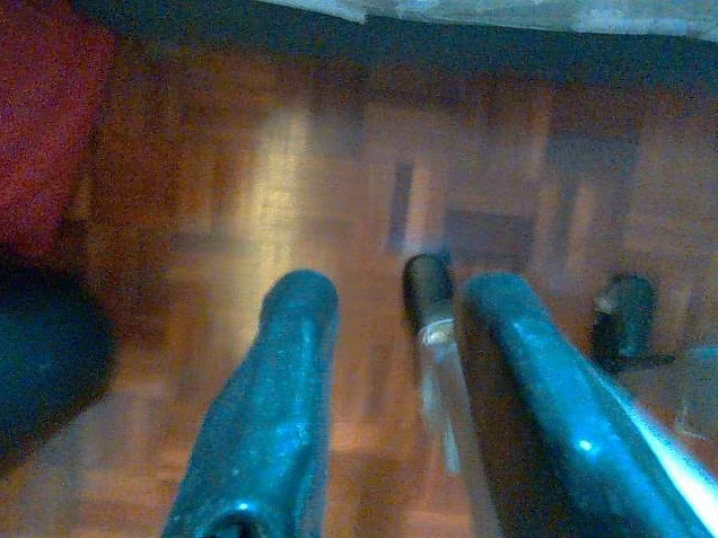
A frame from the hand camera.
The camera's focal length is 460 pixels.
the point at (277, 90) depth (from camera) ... 618 mm
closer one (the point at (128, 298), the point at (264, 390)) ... The point at (264, 390)
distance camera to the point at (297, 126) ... 624 mm
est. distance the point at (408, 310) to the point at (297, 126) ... 299 mm
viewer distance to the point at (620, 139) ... 621 mm
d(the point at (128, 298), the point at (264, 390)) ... 676 mm
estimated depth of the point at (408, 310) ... 643 mm
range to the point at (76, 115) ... 577 mm
